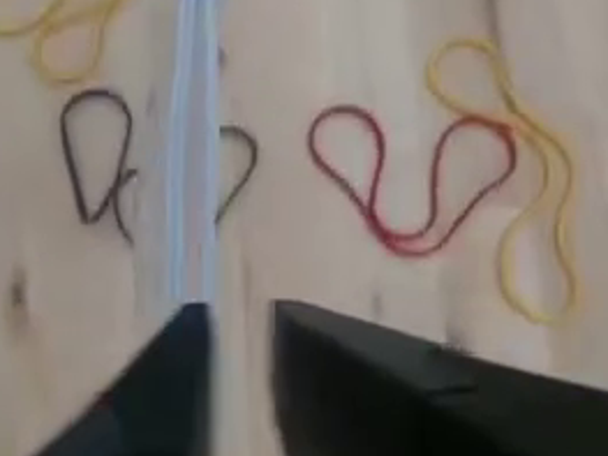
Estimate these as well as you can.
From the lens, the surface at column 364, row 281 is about 34cm away.
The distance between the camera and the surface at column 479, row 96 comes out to 37cm.
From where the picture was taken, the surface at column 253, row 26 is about 36cm away.
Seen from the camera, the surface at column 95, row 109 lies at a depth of 33cm.
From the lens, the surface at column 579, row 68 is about 39cm away.
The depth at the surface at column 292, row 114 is 35cm.
